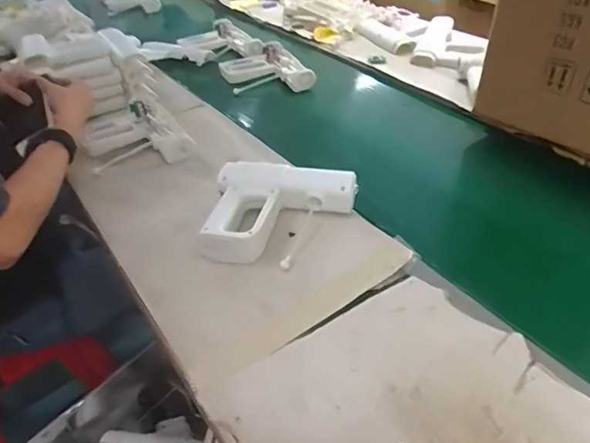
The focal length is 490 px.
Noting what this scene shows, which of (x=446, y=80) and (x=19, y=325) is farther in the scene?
(x=446, y=80)

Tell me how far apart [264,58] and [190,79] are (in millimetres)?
234

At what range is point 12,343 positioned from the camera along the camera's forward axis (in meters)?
0.845

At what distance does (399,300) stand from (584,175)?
27.08 inches

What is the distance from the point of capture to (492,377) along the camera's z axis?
529 mm

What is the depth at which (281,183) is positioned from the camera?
75.2 centimetres

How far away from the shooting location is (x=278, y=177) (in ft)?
2.482

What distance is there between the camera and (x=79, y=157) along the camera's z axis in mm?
881

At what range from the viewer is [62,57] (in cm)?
106.8

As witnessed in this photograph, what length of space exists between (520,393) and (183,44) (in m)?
1.273

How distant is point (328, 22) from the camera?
1.433m

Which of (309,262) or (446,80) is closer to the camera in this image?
(309,262)

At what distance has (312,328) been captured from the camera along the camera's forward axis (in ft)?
1.974

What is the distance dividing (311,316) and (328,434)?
0.147m

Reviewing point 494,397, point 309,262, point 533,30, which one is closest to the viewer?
point 494,397

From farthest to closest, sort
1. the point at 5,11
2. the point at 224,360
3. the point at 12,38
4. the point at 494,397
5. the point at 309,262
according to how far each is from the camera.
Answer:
the point at 5,11, the point at 12,38, the point at 309,262, the point at 224,360, the point at 494,397

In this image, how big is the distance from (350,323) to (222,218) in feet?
0.781

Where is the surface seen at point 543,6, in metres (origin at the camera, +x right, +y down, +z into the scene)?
(0.384, -0.332, 0.761)

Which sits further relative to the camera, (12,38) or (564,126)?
(12,38)

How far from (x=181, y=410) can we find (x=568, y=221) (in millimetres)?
971

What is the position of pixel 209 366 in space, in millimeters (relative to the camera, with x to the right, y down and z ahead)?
(-101, 171, 572)

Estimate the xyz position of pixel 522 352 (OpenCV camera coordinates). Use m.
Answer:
(0.249, 0.143, 0.544)

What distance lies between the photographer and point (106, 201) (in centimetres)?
83.9
